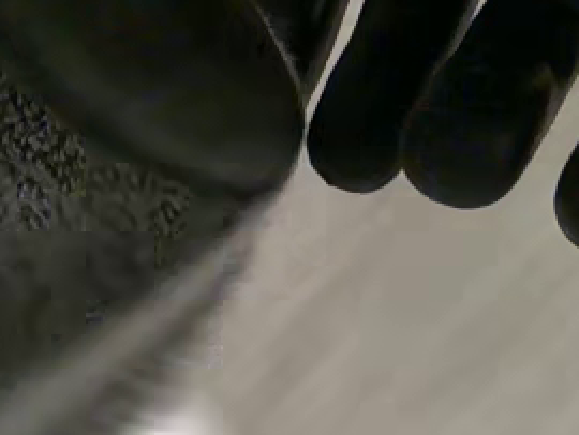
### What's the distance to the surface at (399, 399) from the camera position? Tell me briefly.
The surface at (399, 399) sits about 63.6 cm away.

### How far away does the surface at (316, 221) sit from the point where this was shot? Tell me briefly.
The surface at (316, 221) sits about 69.6 cm away.

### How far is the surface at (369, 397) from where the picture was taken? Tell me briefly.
I'd estimate 64.7 cm.

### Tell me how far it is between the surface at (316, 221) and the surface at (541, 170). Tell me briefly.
18.6 cm

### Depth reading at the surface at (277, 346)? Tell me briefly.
It's about 69.1 cm away.

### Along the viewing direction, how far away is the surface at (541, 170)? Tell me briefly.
Close to 62.2 cm.

